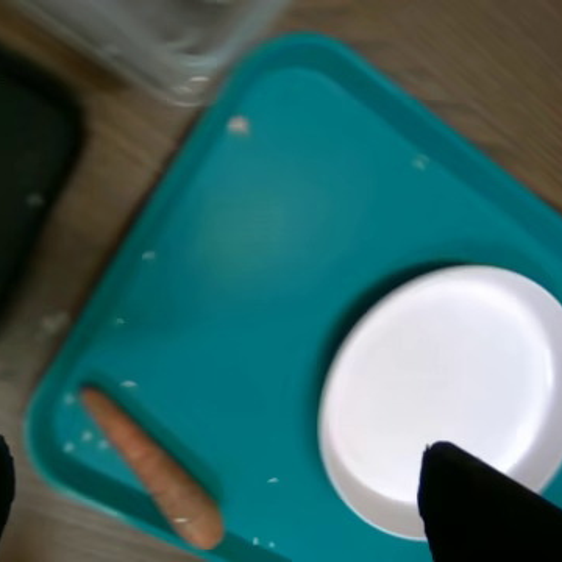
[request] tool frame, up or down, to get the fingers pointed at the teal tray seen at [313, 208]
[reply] down
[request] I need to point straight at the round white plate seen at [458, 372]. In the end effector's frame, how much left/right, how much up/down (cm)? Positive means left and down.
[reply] [-16, 13]
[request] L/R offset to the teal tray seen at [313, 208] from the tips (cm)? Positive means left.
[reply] -6
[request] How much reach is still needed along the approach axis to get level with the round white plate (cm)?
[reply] 21
